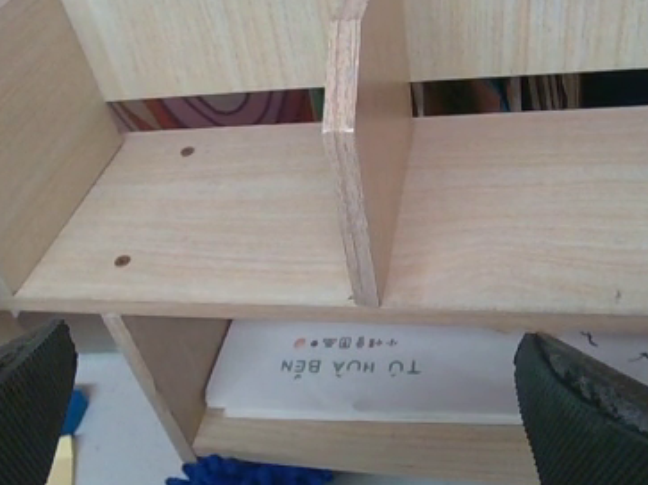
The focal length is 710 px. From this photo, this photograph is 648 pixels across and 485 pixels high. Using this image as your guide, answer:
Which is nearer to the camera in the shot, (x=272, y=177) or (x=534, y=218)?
(x=534, y=218)

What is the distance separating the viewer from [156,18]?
0.38 meters

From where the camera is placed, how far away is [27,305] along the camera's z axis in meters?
0.35

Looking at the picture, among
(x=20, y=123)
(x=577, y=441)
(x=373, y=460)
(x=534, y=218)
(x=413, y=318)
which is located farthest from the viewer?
(x=373, y=460)

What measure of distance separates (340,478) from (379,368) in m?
0.15

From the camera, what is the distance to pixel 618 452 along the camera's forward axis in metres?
0.10

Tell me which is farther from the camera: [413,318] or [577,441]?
[413,318]

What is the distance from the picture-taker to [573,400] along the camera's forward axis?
0.12m

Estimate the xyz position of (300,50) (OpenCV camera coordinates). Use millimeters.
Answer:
(-12, -101, 376)

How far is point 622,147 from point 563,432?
25.7 centimetres

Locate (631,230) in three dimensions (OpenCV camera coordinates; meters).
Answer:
(0.130, -0.005, 0.304)

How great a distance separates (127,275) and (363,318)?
121mm

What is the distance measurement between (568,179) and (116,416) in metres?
0.43

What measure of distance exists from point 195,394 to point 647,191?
0.27 m

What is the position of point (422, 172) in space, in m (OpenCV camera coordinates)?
(0.049, -0.035, 0.361)

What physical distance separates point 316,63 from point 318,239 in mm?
103

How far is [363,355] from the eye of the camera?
1.390 feet

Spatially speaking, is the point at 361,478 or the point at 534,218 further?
the point at 361,478

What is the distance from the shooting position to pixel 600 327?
28.0 centimetres

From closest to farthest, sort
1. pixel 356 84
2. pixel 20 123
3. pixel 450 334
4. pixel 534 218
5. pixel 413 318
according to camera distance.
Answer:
1. pixel 356 84
2. pixel 413 318
3. pixel 534 218
4. pixel 20 123
5. pixel 450 334

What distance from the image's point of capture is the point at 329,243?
33.4 cm

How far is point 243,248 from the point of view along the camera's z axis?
13.54 inches

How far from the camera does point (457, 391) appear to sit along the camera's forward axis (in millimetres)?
394
